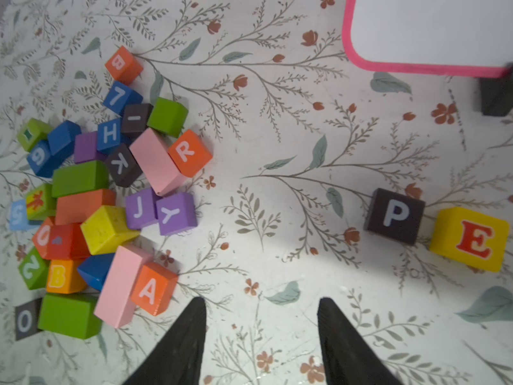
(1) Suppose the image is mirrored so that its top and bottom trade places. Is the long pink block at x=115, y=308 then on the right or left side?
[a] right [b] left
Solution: [b] left
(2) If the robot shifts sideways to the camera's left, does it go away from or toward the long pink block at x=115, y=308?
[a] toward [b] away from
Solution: [a] toward
